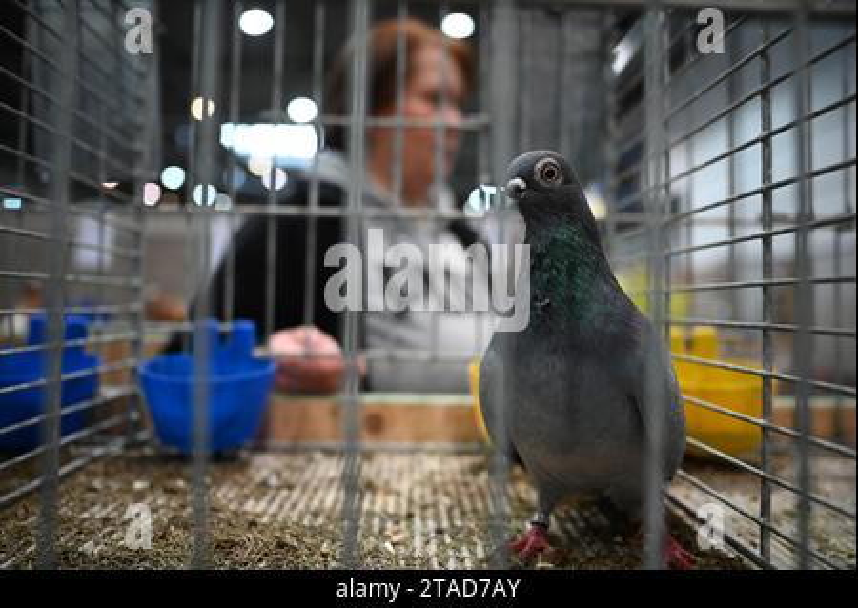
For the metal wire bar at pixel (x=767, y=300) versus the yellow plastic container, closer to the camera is the metal wire bar.
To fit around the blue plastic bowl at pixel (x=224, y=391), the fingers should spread 120 millimeters.
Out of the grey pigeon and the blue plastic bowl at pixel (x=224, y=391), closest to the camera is the grey pigeon.
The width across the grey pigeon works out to 121 millimeters.
